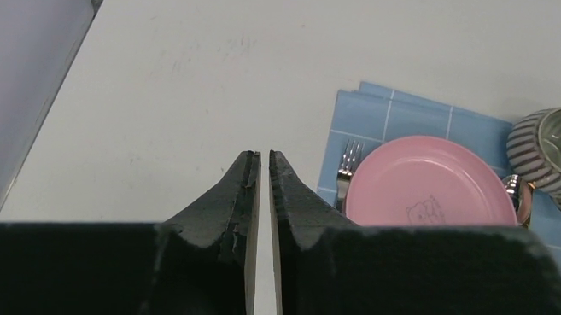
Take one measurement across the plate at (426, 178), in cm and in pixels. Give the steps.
Real span ≈ 18.4 cm
Edges: (351, 179), (500, 180)
Span in the image = √((500 - 351)² + (180 - 179)²) = 149 px
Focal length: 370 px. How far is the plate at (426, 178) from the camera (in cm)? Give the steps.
Depth = focal length · real span / span in the image = 370 · 18.4 / 149 = 45.7 cm
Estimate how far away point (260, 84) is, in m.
0.559
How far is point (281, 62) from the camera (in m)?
0.570
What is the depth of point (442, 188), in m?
0.473
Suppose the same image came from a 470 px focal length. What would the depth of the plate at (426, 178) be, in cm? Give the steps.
Depth = focal length · real span / span in the image = 470 · 18.4 / 149 = 58.0 cm
